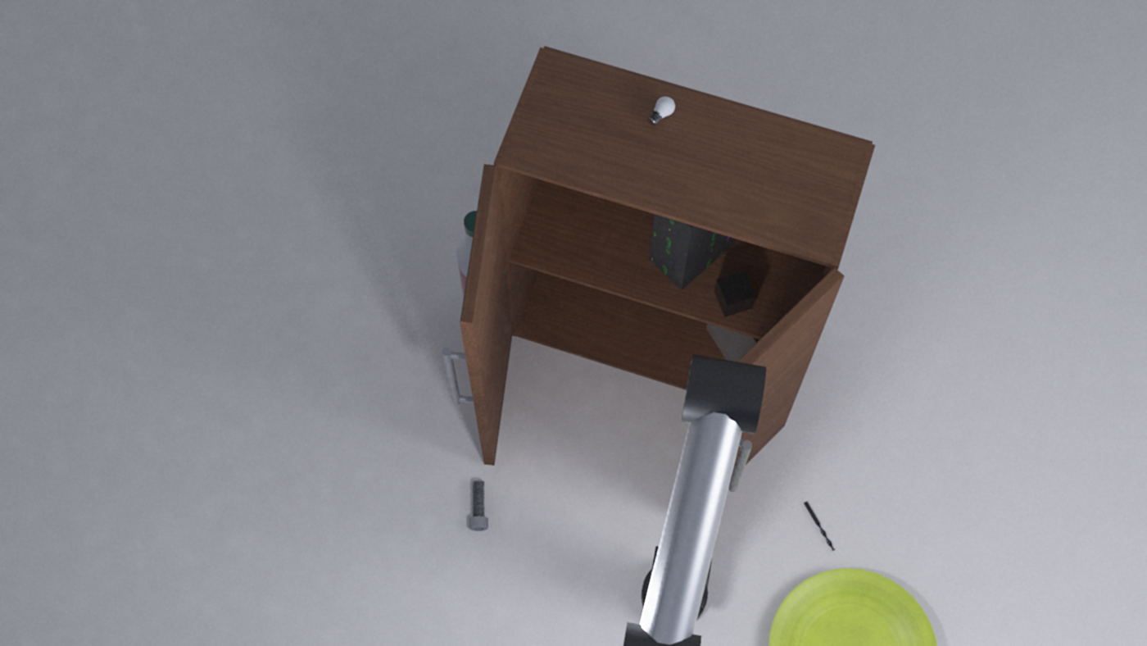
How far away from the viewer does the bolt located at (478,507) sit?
The bolt located at (478,507) sits about 2.02 metres away.
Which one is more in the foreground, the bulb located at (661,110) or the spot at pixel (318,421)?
The bulb located at (661,110), it seems.
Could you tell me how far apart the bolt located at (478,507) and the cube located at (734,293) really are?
About 0.45 metres apart.
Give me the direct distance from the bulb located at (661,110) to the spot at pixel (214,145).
That's roughly 0.84 metres.
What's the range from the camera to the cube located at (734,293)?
Its depth is about 1.84 metres.
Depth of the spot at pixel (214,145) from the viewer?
Looks like 2.24 metres.
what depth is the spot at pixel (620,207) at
Depth: 1.93 metres.
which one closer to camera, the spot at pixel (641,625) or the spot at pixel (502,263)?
the spot at pixel (641,625)
